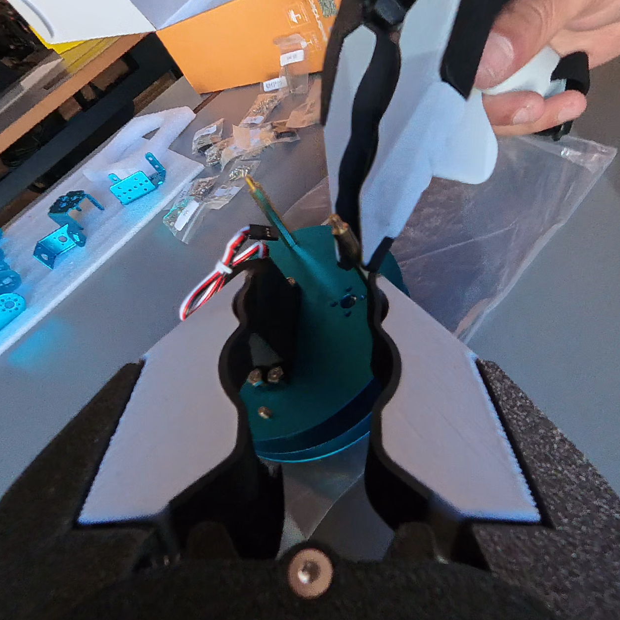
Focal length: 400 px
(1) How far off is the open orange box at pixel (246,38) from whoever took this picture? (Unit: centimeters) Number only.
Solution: 44.6
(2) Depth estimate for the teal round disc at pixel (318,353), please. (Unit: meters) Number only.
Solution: 0.172
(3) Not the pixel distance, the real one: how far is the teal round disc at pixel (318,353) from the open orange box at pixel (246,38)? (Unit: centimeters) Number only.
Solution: 42.5
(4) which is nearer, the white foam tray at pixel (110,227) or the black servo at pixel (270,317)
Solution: black servo
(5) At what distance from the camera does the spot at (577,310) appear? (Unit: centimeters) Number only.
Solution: 17.9
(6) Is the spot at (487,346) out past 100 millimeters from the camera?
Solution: yep
